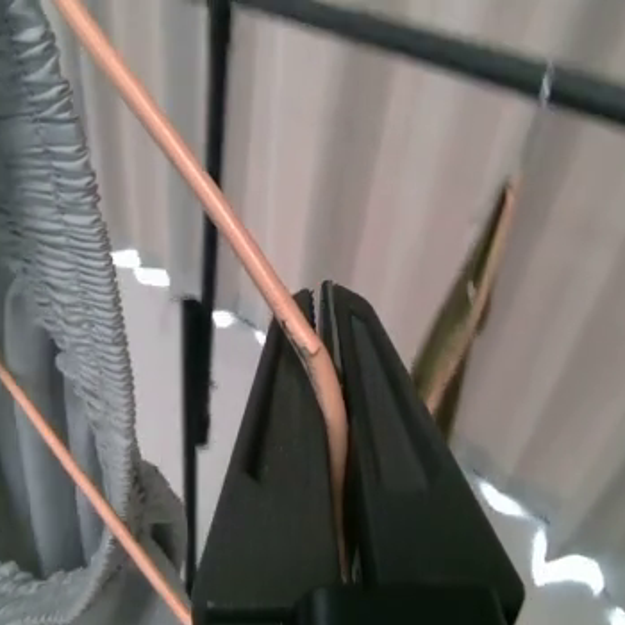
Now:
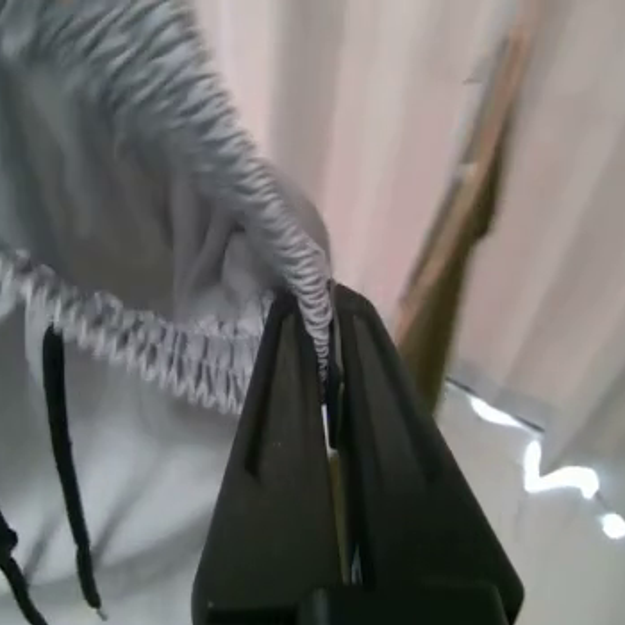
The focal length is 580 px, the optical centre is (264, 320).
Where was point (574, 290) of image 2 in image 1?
[578, 386]
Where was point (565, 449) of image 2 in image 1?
[571, 537]
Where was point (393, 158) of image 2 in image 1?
[416, 255]
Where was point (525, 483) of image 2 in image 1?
[533, 570]
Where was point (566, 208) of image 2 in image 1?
[571, 311]
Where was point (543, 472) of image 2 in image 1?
[549, 558]
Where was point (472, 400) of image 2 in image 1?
[482, 486]
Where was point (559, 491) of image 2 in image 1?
[567, 585]
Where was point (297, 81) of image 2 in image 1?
[333, 183]
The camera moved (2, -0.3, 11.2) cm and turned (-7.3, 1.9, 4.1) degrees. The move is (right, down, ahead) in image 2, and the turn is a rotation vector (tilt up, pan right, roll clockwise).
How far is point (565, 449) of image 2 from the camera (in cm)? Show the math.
Same point in image 1: (571, 537)
Lens distortion: too large to triangulate
Depth ≈ 125.0 cm
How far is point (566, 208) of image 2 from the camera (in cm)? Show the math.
Same point in image 1: (571, 311)
Lens distortion: small
Without the rotation = (571, 311) rotated by (7.3, -1.9, -4.1) degrees = (546, 216)
Shift in x = 546 - 566 = -20 px
Pixels from centre = 546 - 264 = 282 px
Depth = (focal length * move right - pixels from centre * move ahead) / shift = (580 * 2 - 282 * 11.2) / (-20) = (1160 - 3158.4) / (-20) = -1998.4 / (-20) = 99.9 cm
